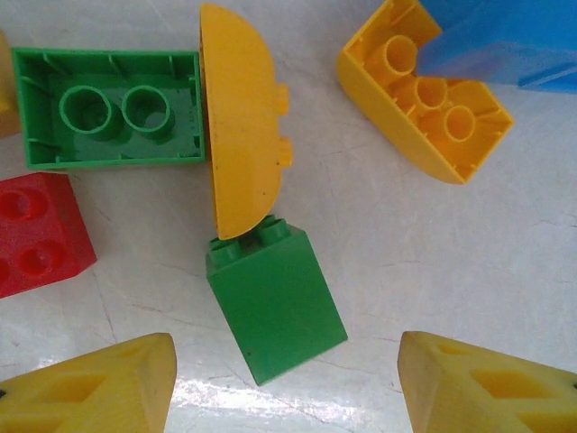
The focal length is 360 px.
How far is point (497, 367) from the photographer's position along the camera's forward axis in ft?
0.23

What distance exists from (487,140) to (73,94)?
0.14 m

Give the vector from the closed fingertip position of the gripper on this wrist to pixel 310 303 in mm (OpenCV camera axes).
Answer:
(7, -9, 14)

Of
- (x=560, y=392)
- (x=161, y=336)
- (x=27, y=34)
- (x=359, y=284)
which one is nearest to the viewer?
(x=560, y=392)

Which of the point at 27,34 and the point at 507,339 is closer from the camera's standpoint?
the point at 27,34

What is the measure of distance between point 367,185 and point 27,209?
0.12 meters

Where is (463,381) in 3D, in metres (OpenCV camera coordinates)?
(0.033, 0.030, 0.065)

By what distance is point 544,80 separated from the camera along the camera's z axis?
118mm

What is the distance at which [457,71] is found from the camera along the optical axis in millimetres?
113

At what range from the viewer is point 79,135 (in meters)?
0.11

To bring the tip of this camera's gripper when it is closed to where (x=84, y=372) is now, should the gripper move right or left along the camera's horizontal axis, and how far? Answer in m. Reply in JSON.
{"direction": "left", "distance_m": 0.040}

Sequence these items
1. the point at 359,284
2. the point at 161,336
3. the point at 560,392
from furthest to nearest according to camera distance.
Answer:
1. the point at 359,284
2. the point at 161,336
3. the point at 560,392

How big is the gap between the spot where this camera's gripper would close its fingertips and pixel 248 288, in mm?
21

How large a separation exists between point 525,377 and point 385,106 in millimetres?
87

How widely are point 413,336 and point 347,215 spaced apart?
0.209 feet

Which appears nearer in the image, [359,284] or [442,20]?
[442,20]

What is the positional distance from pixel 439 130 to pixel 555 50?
0.04m

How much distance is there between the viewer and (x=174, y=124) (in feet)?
0.38

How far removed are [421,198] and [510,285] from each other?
0.06 meters

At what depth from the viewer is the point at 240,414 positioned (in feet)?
0.45

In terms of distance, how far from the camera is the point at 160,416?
8.4cm

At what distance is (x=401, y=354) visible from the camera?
3.60 inches

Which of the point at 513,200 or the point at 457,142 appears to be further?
the point at 513,200

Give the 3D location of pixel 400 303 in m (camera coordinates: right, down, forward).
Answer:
(0.050, 0.036, 0.149)

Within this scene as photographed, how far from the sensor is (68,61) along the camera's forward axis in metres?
0.10

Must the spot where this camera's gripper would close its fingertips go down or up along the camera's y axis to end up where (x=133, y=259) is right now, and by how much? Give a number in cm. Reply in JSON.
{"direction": "up", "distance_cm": 2.1}

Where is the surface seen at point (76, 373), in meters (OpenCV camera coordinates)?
(-0.041, 0.031, 0.070)
